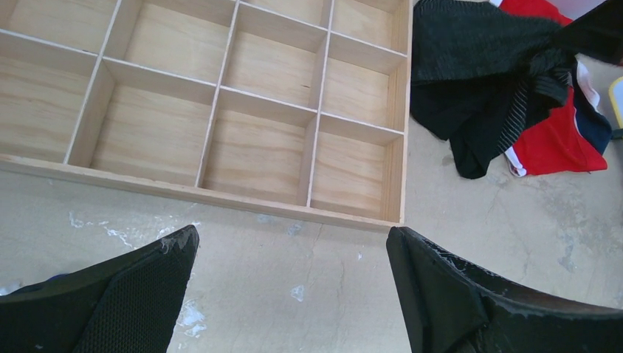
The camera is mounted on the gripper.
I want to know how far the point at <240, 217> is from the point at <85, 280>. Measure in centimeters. 26.7 cm
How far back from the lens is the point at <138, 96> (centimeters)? 34.4 cm
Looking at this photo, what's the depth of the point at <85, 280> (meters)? 0.083 m
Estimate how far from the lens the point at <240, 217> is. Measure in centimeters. 34.9 cm
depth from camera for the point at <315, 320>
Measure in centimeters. 34.6 cm
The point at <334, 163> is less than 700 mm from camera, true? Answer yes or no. yes
